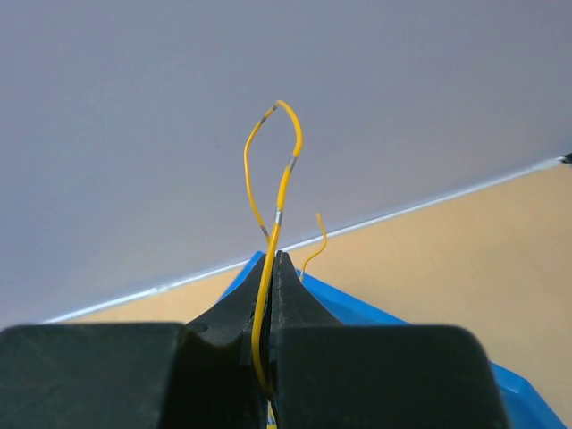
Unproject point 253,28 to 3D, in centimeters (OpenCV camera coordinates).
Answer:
(-2.6, -14.2, 26.4)

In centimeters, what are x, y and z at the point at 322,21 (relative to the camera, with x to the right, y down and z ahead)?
(2.6, -14.9, 26.7)

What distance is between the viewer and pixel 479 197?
16.09 inches

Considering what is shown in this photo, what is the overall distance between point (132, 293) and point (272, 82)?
0.329 metres

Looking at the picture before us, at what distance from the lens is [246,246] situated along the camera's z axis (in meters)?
0.430

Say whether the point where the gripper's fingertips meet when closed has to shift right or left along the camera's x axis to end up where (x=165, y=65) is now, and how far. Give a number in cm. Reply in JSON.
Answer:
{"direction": "left", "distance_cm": 9.0}

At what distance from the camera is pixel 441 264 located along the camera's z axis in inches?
14.45

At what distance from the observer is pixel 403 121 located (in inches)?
13.43

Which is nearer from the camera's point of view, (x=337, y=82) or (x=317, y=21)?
(x=317, y=21)

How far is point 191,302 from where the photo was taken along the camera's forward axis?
0.440 m

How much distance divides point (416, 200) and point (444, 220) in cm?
3.9

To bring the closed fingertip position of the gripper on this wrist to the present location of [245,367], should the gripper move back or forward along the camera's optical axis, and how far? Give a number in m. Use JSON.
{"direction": "back", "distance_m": 0.099}

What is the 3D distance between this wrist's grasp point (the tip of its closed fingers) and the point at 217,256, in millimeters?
297

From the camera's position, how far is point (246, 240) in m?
0.422

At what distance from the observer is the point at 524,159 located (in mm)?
400

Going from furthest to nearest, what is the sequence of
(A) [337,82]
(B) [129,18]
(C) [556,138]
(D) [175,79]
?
(C) [556,138] → (A) [337,82] → (D) [175,79] → (B) [129,18]

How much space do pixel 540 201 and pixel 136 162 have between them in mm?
421

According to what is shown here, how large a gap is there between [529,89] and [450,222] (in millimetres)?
151

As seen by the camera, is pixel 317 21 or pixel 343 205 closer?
pixel 317 21

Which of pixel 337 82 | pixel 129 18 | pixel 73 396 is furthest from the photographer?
pixel 337 82

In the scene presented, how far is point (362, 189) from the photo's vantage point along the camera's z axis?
0.394 meters

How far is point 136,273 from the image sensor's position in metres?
0.433

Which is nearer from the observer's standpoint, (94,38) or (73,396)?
(73,396)

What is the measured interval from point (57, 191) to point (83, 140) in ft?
0.224

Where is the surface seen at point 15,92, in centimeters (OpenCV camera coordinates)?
(-21.0, -9.6, 26.9)

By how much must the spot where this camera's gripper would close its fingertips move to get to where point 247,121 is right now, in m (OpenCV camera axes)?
(-0.031, -0.105, 0.167)

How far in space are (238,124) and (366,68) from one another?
0.121m
